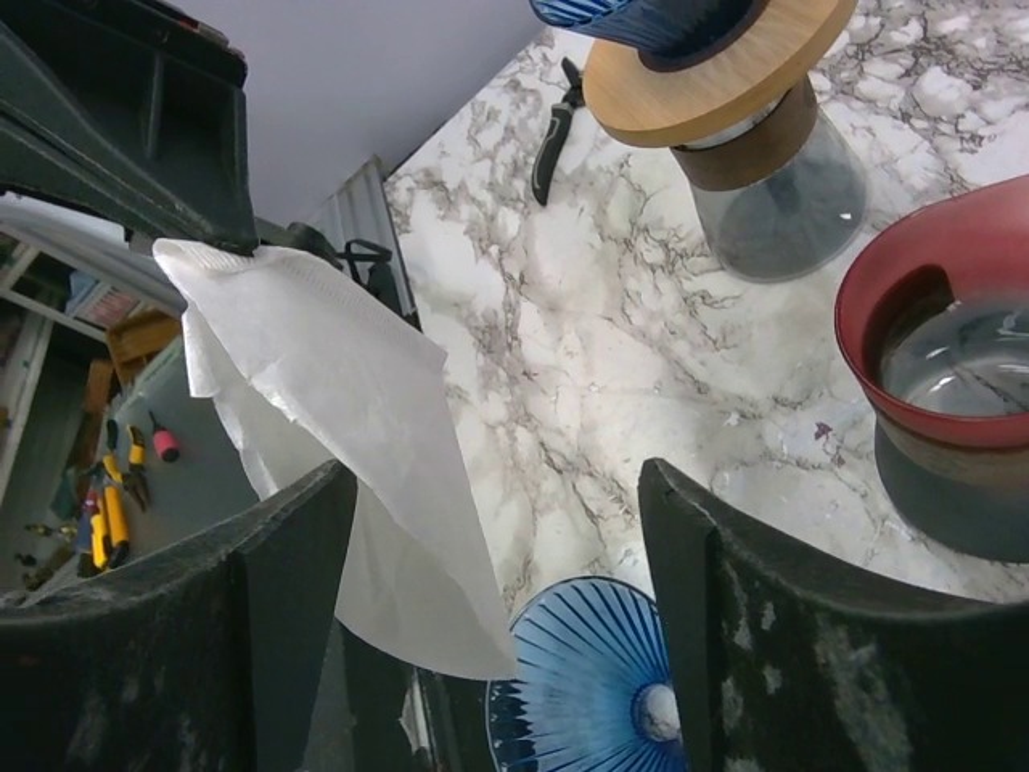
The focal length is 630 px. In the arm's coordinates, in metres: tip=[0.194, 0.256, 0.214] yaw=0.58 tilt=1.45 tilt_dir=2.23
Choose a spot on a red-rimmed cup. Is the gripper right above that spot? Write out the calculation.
Red-rimmed cup: at (962, 248)
Going straight down, the gripper lands at: (760, 622)
Gap right in the image ≈ 0.116 m
Gap up in the image ≈ 0.078 m
Image right, in the arm's axes = (cos(yaw), sin(yaw)) = (cos(0.58), sin(0.58)) = (0.836, 0.548)
Image up, in the arm's axes = (-sin(yaw), cos(yaw)) = (-0.548, 0.836)
Move = gap right · image right + gap up · image up = 0.116 · (0.836, 0.548) + 0.078 · (-0.548, 0.836) = (0.054, 0.129) m
New position = tip + move = (0.194, 0.256) + (0.054, 0.129) = (0.248, 0.385) m
Distance to move = √(0.054² + 0.129²) = 0.140 m
Lined up (within 0.02 m)? 0.140 ≥ 0.02, so no
